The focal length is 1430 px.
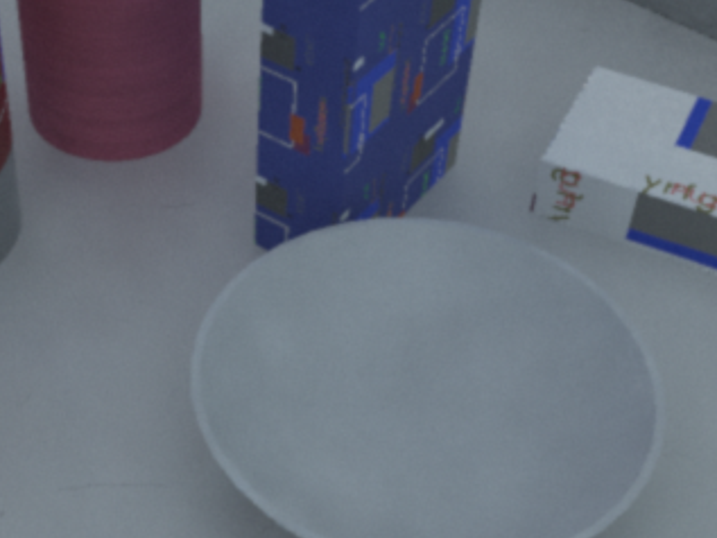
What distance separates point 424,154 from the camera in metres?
0.561

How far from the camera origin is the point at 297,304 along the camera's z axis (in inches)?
19.82

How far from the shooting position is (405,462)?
477mm

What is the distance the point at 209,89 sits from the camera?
62.3 centimetres

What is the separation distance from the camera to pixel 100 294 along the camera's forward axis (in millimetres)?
528

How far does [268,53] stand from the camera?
1.605 feet

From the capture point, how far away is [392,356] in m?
0.511
